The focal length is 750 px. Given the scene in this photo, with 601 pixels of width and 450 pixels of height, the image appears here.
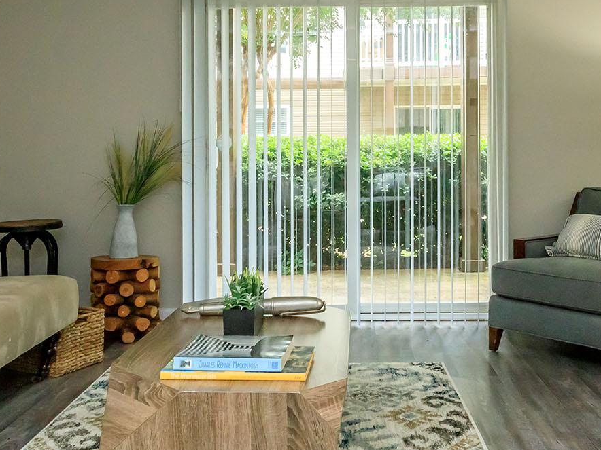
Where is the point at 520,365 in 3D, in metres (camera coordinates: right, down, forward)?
(1.10, 0.69, 3.66)

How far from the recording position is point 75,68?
4.95 metres

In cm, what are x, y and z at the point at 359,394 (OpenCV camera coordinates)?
(27, 72, 329)

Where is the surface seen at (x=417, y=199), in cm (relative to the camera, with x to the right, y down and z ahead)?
(76, -16, 470)

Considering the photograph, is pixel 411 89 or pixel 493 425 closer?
pixel 493 425

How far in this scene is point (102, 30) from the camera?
491 centimetres

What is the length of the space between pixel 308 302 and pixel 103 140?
2519 mm

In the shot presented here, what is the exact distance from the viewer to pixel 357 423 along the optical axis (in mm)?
2923

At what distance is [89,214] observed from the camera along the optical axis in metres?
5.00

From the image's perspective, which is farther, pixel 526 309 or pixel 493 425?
pixel 526 309

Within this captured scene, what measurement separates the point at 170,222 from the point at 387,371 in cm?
195

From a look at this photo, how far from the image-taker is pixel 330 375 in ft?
6.90

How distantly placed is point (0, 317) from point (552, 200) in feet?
10.5

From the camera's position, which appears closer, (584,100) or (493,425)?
(493,425)

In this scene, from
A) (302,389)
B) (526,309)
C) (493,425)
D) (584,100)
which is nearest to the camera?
(302,389)

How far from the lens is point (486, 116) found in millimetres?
4596

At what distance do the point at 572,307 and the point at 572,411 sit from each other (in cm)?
69

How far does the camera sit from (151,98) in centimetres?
490

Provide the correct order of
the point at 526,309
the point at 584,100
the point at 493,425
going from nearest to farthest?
1. the point at 493,425
2. the point at 526,309
3. the point at 584,100

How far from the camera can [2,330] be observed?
301cm

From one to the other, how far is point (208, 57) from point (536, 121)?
210 cm

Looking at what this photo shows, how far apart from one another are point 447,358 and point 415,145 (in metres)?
1.45

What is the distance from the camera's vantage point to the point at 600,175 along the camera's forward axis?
15.0 feet
